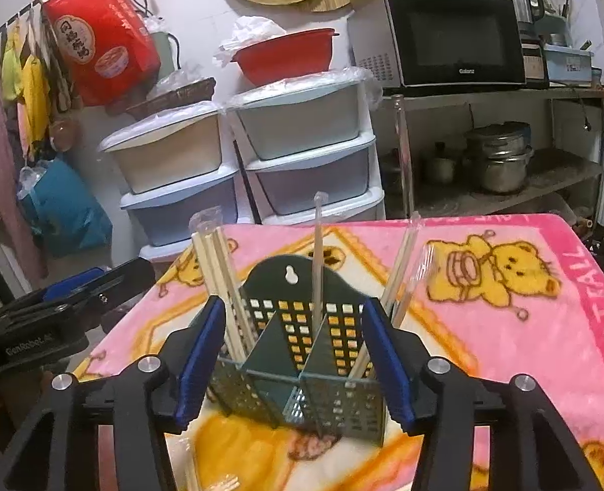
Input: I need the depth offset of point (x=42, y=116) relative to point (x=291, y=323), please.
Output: 44.9 centimetres
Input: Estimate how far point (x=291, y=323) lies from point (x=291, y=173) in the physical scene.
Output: 55.4 centimetres
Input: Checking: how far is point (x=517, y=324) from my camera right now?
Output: 30.4 centimetres
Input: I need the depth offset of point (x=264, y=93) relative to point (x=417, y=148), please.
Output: -47.7 centimetres
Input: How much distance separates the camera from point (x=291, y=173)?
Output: 77.9 centimetres
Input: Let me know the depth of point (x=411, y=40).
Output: 61.4 centimetres
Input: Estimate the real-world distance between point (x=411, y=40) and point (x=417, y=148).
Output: 54.8 centimetres
